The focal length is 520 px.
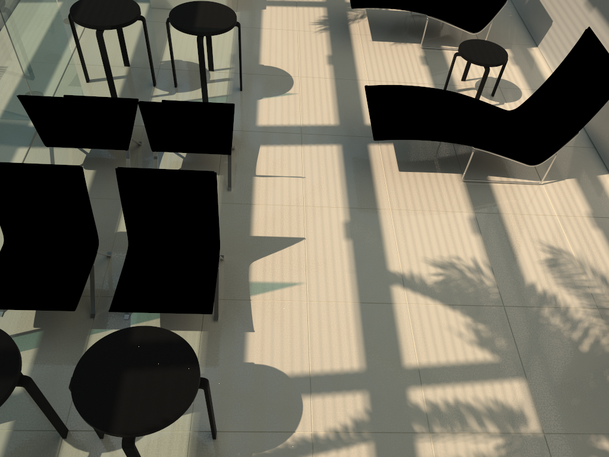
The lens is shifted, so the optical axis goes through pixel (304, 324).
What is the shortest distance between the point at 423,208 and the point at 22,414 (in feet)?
12.4

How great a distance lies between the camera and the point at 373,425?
360 cm

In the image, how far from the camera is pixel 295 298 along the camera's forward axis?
4.21 m

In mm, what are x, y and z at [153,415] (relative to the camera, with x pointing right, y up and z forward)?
(-786, -469, 2704)

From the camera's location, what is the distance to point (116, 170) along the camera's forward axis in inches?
144

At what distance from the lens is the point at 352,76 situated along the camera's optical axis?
6.27 metres

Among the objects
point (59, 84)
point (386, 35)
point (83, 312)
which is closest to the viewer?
point (83, 312)

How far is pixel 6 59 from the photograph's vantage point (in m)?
4.60

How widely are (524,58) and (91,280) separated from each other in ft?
20.4

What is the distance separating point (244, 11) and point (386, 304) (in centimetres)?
519

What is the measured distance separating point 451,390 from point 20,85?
15.6 feet

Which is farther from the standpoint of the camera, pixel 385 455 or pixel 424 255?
pixel 424 255

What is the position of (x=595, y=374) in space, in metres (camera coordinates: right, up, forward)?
(2.23, -0.38, 3.98)

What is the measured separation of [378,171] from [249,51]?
2618 millimetres

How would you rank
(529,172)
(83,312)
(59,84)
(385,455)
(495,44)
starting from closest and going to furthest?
(385,455)
(83,312)
(59,84)
(529,172)
(495,44)

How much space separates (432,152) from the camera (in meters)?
5.49

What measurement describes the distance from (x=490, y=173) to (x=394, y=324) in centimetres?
231

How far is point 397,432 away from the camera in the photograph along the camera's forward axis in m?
3.59

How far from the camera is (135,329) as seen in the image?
301 centimetres

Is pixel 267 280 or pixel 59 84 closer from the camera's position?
pixel 267 280

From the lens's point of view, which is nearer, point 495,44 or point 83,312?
point 83,312

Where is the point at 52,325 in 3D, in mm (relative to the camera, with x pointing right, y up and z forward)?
(-1889, -6, 3889)

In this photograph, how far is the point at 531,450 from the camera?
3580 mm
